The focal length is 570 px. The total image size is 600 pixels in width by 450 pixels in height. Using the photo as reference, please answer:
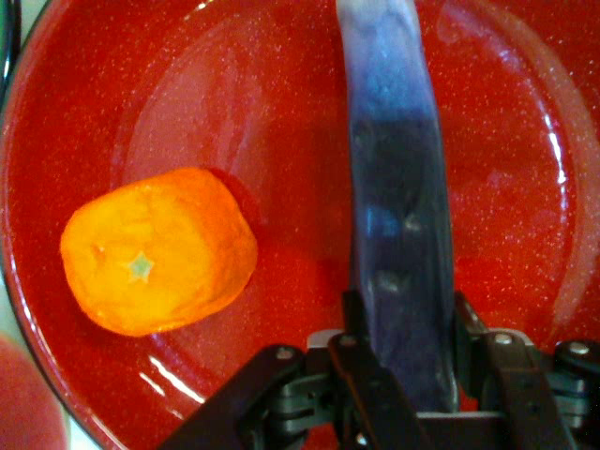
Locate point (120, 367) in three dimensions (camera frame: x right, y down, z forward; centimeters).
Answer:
(-7.4, 5.9, 23.5)

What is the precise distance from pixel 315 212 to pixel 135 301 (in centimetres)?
7.7

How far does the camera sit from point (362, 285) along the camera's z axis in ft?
0.597

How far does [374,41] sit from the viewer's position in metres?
0.182

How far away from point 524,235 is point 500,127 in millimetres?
42

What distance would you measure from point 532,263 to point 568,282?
0.049 ft

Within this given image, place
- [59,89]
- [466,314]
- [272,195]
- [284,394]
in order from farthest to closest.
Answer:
[272,195] > [59,89] > [466,314] > [284,394]

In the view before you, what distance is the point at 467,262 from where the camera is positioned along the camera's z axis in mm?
220

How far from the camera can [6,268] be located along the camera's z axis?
0.209 m

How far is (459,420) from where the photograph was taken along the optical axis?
108mm

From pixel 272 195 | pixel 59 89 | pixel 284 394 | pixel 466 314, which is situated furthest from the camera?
pixel 272 195

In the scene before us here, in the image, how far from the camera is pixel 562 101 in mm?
207

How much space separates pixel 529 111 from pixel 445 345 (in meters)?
0.096

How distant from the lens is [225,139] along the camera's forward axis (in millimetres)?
227

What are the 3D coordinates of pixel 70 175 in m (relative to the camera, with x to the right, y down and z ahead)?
(-0.089, -0.019, 0.222)

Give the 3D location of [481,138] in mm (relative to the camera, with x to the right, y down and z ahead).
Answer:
(68, -32, 214)

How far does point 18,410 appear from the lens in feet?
0.782

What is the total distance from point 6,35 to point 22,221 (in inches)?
2.62

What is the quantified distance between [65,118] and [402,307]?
0.462ft

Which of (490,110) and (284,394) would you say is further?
(490,110)

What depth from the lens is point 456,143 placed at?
0.215 metres

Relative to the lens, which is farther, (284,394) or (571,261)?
(571,261)

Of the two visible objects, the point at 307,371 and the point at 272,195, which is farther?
the point at 272,195
